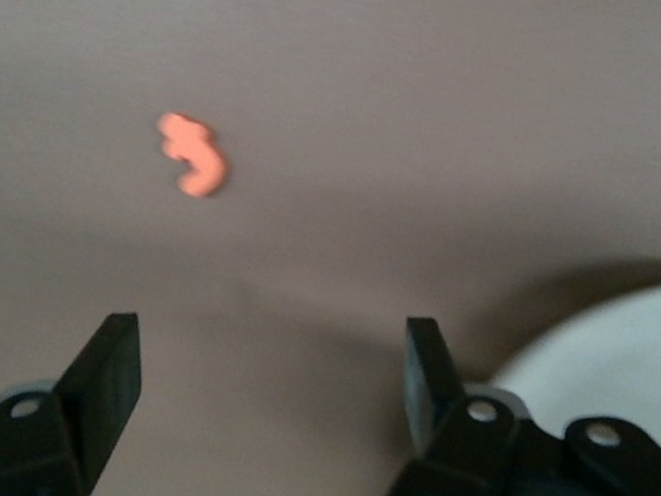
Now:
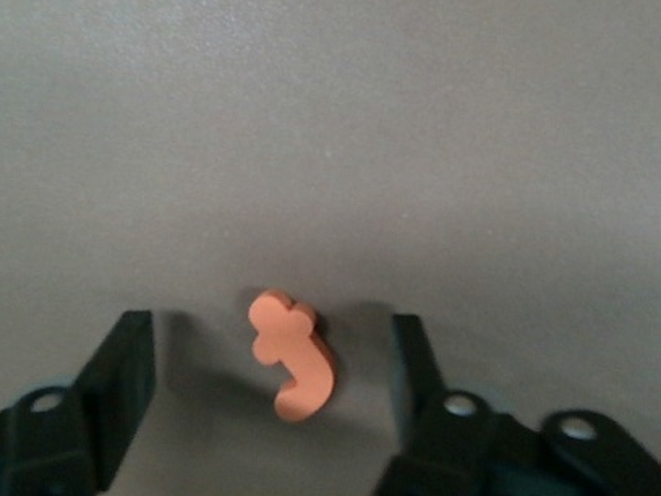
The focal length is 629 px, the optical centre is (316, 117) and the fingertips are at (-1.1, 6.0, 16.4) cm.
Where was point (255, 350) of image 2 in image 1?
[163, 149]
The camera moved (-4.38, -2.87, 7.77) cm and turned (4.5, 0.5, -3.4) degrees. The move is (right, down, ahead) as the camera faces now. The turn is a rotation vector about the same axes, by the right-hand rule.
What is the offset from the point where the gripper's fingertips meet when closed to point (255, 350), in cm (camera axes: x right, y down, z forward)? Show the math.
Match in image 1: (163, 149)
Lens distortion: small
Corrected for the turn = (163, 149) rotated by (-4.5, -0.5, 3.4) degrees = (153, 190)
Disparity in y = 190 - 350 = -160 px
Pixels from centre = 190 - 117 = 73 px
Depth = (focal length × move down - pixels from centre × move ahead) / disparity = (629 × (-2.87) - 73 × 7.77) / (-160) = (-1805.23 - 567.21) / (-160) = -2372.44 / (-160) = 14.8 cm
Right of the camera = (x - centre x) × depth / focal length = (255 - 316) × 14.8 / 629 = -1.4 cm
Down from the camera = (y - centre y) × depth / focal length = (350 - 117) × 14.8 / 629 = 5.5 cm
Offset = (right, down, depth) - fingertips = (-1.4, 5.5, 14.8) - (-1.1, 6.0, 16.4) = (-0.3, -0.5, -1.6) cm
If I closed now, would that point be between the fingertips? yes
